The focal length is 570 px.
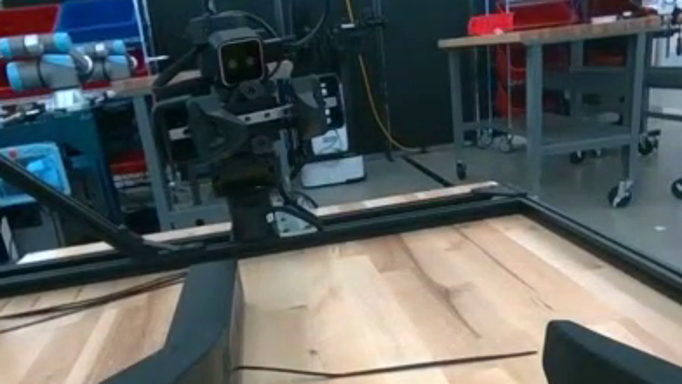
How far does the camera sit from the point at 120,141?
91.64 inches

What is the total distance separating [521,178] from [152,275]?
2.518 metres

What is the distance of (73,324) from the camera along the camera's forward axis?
20.51 inches

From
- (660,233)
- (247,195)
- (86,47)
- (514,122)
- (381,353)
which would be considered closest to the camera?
(381,353)

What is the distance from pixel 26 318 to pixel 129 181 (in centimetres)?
192.3

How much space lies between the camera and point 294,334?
449mm

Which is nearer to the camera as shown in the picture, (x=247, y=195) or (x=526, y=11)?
(x=247, y=195)

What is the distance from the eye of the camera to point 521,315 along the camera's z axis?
1.423 ft

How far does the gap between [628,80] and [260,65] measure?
267.0 cm

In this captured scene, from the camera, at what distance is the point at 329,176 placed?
3319 mm

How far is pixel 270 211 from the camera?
63.5 cm

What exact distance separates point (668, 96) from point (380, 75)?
62.43 inches

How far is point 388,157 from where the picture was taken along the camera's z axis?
3607 millimetres

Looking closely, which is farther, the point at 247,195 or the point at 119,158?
the point at 119,158

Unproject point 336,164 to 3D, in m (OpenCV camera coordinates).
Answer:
(-0.027, -0.157, 3.319)

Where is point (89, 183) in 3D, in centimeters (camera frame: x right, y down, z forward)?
(-82.0, -2.7, 182.6)

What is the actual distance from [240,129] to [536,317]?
30.8 cm

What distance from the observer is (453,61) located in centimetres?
327.3

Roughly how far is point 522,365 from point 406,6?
130.57 inches

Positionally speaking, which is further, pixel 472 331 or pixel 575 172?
pixel 575 172

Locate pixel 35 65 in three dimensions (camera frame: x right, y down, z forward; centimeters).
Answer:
(-124.7, -51.5, 231.6)

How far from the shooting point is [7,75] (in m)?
2.353

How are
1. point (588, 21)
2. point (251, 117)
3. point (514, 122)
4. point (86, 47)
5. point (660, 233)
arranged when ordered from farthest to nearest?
point (514, 122) > point (588, 21) > point (86, 47) > point (660, 233) > point (251, 117)
